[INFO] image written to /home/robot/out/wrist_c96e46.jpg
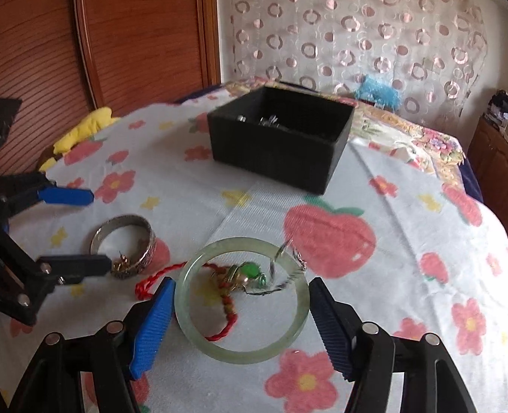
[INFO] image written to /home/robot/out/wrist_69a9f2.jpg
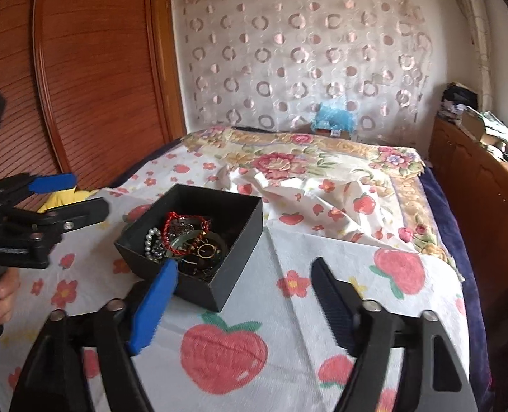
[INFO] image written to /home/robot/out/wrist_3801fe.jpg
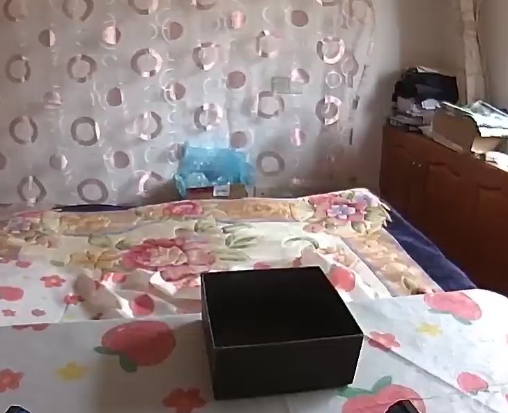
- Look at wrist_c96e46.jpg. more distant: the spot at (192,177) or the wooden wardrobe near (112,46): wooden wardrobe near (112,46)
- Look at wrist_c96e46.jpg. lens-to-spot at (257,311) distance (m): 0.13
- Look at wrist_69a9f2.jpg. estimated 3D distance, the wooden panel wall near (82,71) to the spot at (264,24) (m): 1.53
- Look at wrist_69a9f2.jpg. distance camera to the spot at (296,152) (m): 1.15
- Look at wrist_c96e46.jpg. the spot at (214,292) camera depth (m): 0.14
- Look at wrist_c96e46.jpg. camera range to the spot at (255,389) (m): 0.10
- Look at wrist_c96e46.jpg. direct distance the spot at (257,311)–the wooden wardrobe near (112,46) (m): 1.01
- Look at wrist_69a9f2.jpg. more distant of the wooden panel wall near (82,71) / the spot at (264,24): spot at (264,24)
